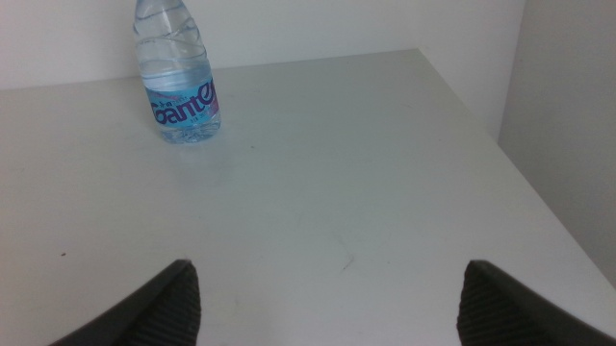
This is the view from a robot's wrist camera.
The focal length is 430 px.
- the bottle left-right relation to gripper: left
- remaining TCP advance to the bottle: 31.9 cm
